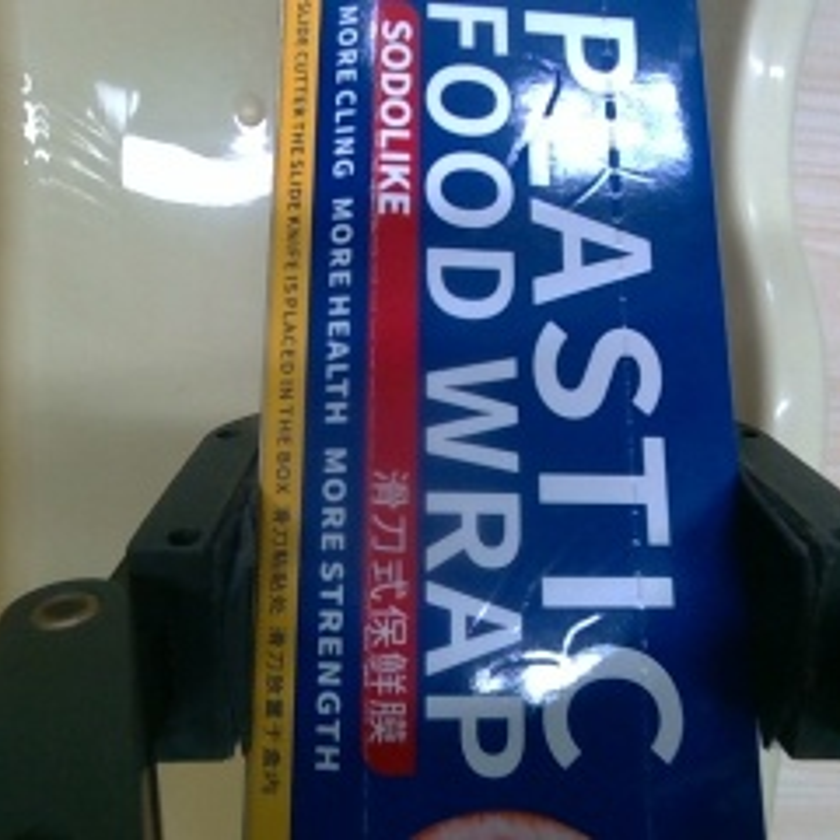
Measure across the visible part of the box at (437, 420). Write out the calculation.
Physical span ≈ 5.2 cm
Edges: (267, 420), (729, 420)
Span in the image = 729 − 267 = 462 px
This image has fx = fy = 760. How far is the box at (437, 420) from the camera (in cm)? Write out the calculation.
Depth = focal length × physical span / span in the image = 760 × 5.2 / 462 = 8.6 cm
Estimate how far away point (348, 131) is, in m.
0.091
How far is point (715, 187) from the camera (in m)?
0.092
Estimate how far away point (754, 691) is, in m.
0.081
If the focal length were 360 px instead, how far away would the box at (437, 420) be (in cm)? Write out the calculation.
Depth = focal length × physical span / span in the image = 360 × 5.2 / 462 = 4.1 cm
